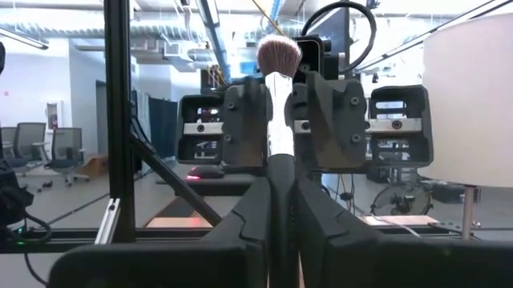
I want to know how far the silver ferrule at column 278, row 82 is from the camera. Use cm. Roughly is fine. ~12cm
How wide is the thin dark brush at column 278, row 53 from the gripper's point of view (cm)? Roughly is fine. ~2cm
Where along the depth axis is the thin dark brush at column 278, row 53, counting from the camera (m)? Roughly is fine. ~0.12m
